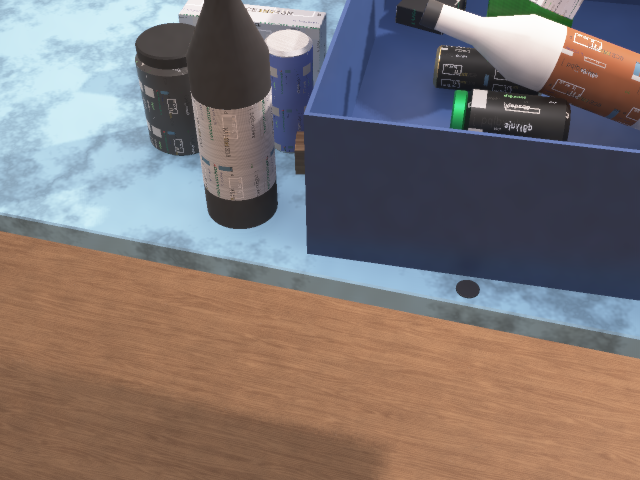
The coin @ [467, 289] sits 760 mm from the camera.
The camera sees the can @ [289, 84] at a depth of 847 mm.
The coin @ [467, 289] lies at a distance from the can @ [289, 84] of about 290 mm.
Comparing how far the point at [255, 13] and the bottle @ [550, 59] are from the camera, the farther is the point at [255, 13].
Measured in 3D, the distance from the bottle @ [550, 59] to the jar @ [167, 87] is 411 mm.
The z-distance from the camera to the jar @ [167, 87] is 843 mm.
